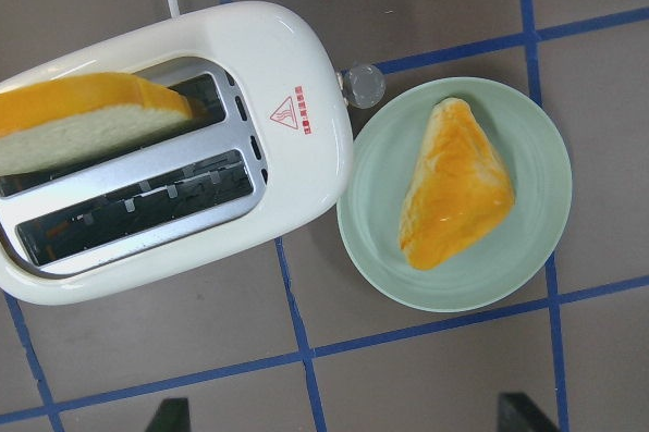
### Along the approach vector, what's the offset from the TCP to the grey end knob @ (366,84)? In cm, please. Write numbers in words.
Fourteen centimetres.

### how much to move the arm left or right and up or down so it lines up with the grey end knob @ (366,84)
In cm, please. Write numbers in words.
Two centimetres to the right, twelve centimetres up.

